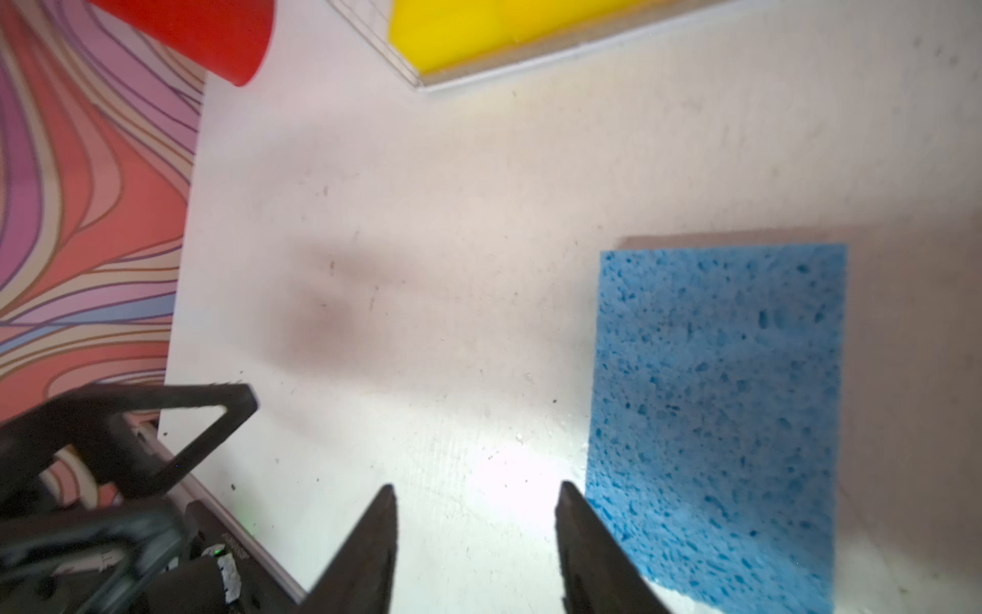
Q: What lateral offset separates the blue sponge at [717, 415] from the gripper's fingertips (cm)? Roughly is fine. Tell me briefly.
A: Looks like 9 cm right.
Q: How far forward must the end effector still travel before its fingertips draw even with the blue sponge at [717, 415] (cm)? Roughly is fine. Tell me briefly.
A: It's 4 cm.
